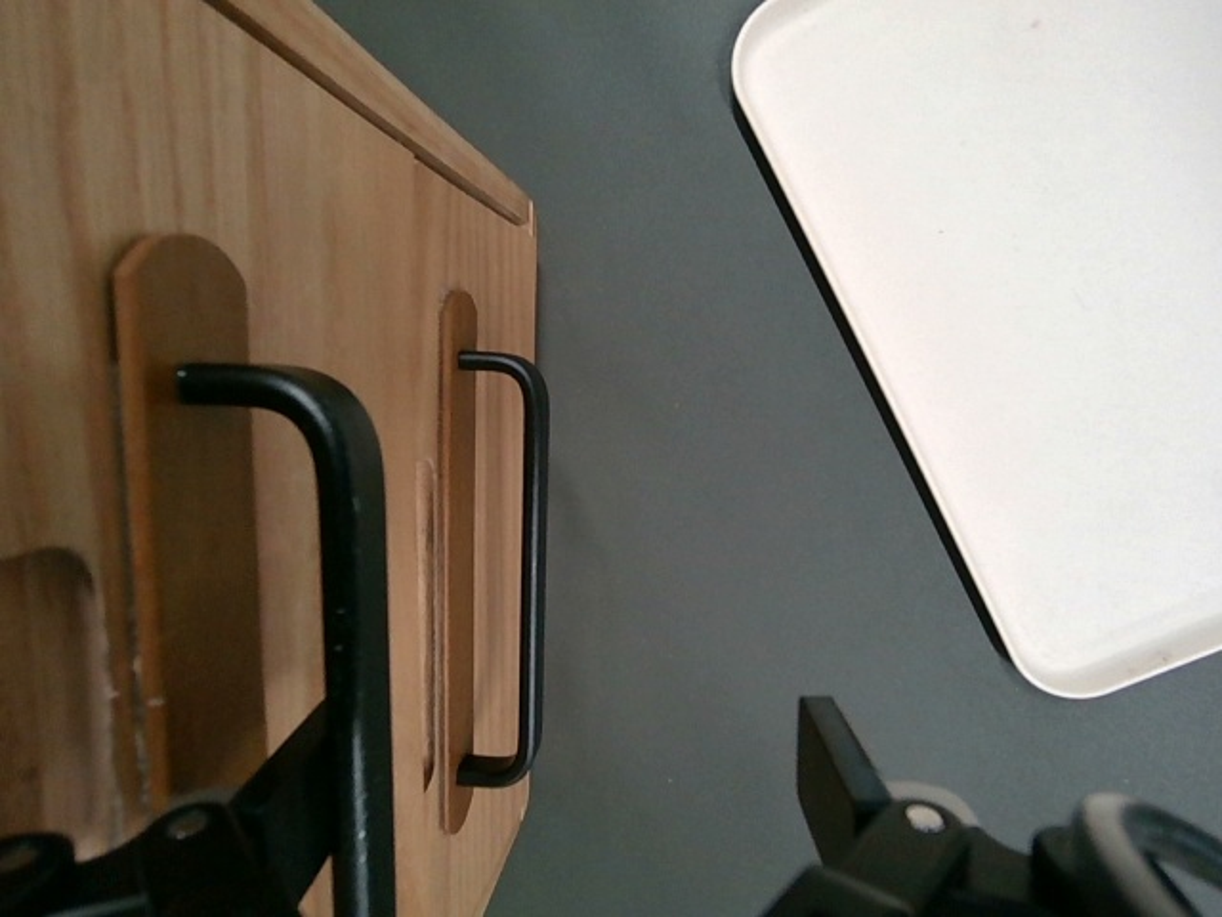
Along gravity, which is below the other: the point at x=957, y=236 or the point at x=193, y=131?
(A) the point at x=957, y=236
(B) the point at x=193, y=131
(A) the point at x=957, y=236
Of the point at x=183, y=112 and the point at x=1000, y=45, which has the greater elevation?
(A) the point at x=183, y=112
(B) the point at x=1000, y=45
(A) the point at x=183, y=112
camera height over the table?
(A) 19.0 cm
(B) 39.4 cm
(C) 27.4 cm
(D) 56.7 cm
(B) 39.4 cm
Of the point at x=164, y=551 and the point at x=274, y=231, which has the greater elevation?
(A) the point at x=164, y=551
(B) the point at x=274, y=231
(A) the point at x=164, y=551
